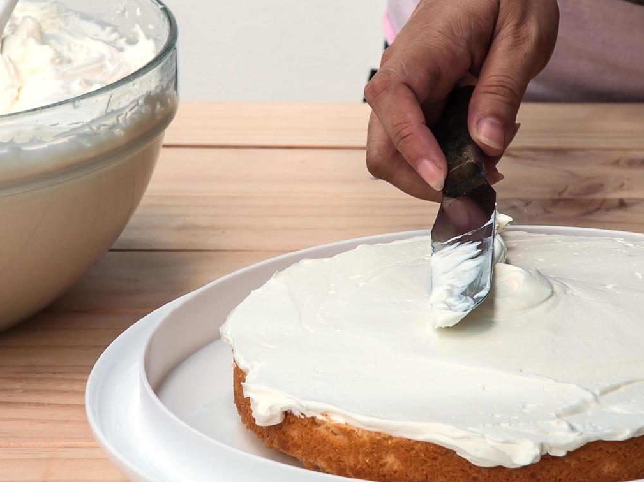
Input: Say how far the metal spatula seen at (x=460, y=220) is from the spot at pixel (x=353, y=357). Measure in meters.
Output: They're about 0.100 meters apart.
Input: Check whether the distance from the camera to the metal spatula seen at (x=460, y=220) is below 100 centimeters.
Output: yep
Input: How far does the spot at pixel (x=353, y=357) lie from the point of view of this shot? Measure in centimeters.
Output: The spot at pixel (x=353, y=357) sits about 53.8 centimeters away.
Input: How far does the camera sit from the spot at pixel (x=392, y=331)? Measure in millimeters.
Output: 549 millimeters.
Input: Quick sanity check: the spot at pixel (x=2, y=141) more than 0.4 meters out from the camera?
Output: yep
